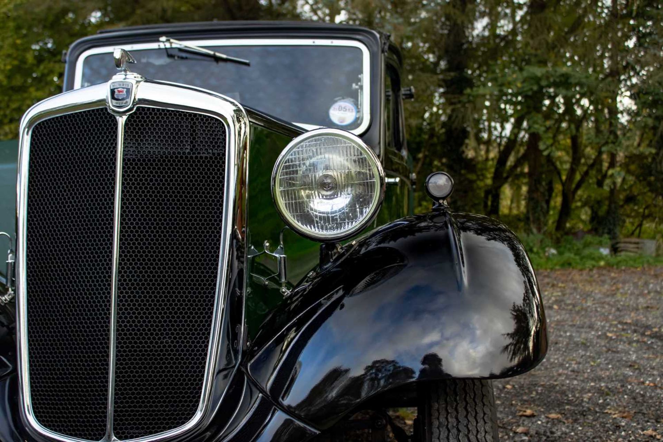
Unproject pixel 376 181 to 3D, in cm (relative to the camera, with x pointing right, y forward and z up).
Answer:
(13, 182, 12)

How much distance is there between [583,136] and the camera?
1377 centimetres

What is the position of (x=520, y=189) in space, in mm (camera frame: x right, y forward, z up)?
(5156, 16734, 852)

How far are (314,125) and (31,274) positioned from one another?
4.95ft

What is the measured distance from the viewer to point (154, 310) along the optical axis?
176cm

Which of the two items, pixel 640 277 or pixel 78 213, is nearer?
pixel 78 213

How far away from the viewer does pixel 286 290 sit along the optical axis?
2115 mm

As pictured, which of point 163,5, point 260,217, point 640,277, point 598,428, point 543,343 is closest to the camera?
point 543,343

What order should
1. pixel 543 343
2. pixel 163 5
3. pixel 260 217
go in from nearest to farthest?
pixel 543 343
pixel 260 217
pixel 163 5

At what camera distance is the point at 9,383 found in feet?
6.26

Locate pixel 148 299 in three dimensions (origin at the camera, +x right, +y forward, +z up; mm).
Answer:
(-527, 1765, -225)

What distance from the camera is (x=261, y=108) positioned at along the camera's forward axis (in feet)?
9.86

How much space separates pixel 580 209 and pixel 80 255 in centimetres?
1732

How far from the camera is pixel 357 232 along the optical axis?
185 centimetres

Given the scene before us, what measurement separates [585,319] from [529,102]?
578 centimetres

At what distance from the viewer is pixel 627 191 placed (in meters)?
15.0

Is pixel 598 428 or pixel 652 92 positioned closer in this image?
pixel 598 428

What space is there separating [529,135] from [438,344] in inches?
493

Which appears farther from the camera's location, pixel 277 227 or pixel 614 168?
pixel 614 168

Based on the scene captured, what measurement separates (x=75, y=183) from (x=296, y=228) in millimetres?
659

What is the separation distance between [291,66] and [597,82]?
31.1 ft

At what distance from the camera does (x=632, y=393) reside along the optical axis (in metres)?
3.83

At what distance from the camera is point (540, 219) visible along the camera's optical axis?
13188 mm
